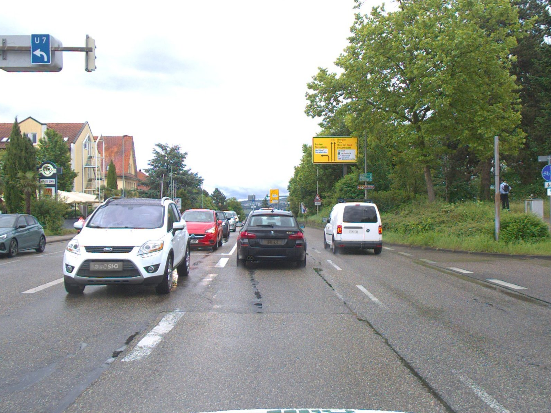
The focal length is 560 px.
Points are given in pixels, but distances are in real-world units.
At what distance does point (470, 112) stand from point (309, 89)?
8864mm

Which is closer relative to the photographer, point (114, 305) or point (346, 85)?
point (114, 305)

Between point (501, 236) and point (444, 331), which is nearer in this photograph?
point (444, 331)

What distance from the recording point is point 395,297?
9648 millimetres

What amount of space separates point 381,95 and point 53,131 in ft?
169

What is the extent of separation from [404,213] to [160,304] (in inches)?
832

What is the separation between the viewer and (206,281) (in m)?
11.6

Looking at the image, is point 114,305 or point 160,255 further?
point 160,255

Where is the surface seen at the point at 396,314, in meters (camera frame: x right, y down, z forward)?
(1.78, 1.51, 8.15)

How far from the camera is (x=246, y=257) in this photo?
13.6 meters

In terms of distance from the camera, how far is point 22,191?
3782 cm

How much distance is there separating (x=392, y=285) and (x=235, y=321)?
187 inches

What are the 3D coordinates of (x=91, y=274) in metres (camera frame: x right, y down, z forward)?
(-3.05, 1.08, 9.28)

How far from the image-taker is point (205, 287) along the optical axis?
35.2 ft

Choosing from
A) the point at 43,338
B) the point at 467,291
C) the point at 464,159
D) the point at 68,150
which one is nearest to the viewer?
the point at 43,338

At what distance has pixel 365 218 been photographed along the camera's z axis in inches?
750

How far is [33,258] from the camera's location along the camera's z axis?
60.1 feet

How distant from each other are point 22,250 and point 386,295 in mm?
14252

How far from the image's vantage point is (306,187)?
76.1 metres

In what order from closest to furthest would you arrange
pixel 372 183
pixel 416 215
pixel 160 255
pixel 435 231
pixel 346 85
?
pixel 160 255 → pixel 435 231 → pixel 416 215 → pixel 346 85 → pixel 372 183

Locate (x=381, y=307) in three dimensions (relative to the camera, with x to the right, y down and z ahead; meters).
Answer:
(1.64, 1.49, 8.61)

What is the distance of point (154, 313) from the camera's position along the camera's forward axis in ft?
26.5

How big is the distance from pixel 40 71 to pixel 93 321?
9.92 meters
